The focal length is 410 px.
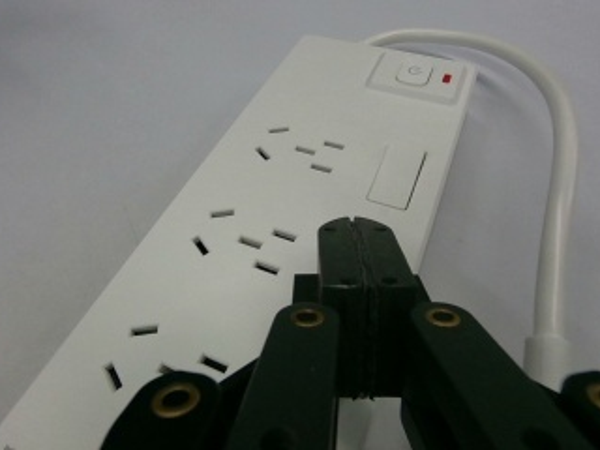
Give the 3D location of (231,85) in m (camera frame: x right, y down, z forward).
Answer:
(-0.037, -0.075, 0.221)

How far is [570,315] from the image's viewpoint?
0.131 meters

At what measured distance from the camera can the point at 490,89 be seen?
203mm

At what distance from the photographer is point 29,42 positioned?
0.266m

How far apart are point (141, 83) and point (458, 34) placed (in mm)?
172

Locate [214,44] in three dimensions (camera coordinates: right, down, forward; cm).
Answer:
(-5.1, -11.0, 24.8)

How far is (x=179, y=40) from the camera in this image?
253 mm

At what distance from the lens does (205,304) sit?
0.118 m

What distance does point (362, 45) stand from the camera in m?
0.190

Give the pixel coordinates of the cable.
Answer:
(555,188)

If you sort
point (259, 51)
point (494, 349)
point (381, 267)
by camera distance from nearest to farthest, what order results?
point (494, 349), point (381, 267), point (259, 51)

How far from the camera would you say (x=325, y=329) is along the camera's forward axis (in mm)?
68

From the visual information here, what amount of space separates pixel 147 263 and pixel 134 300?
0.50 inches

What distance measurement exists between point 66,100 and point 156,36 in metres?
0.071

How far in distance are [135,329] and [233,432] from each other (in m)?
0.078

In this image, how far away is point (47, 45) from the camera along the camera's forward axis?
261 millimetres

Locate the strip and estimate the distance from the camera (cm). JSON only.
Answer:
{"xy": [229, 254], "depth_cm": 12.8}

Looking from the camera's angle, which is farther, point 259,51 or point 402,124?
point 259,51

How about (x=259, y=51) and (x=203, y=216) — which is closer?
(x=203, y=216)
